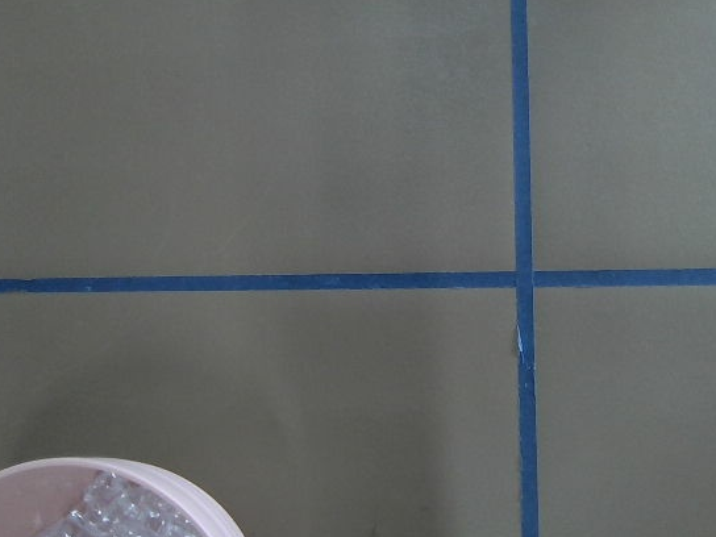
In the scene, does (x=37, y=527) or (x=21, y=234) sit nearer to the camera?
(x=37, y=527)

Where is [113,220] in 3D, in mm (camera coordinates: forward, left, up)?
(426, 167, 33)

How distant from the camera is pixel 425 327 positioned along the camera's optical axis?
0.381 meters

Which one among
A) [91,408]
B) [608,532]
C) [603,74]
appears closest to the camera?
[608,532]

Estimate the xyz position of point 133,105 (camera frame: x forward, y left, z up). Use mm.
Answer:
(431, 156, 113)

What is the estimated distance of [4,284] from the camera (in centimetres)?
43.6

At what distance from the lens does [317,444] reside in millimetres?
386

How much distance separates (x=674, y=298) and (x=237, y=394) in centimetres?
27.8

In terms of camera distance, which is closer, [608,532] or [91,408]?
[608,532]

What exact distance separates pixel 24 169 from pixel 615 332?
41.5cm

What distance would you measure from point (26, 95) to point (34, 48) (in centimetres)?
3.6

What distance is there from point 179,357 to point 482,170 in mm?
232

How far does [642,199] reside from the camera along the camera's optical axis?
364 millimetres

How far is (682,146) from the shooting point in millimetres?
363

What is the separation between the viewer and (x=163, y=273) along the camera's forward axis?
0.416 metres

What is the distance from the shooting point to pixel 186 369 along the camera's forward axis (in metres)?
0.407

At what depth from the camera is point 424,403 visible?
377 mm

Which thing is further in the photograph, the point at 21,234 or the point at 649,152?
the point at 21,234

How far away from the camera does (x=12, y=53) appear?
45.2cm

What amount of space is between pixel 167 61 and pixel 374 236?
0.632 ft

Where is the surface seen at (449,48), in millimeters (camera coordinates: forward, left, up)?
(394, -60, 144)

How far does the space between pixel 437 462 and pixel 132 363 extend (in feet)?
0.692

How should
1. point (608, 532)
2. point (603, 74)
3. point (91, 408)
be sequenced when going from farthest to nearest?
point (91, 408) > point (603, 74) > point (608, 532)
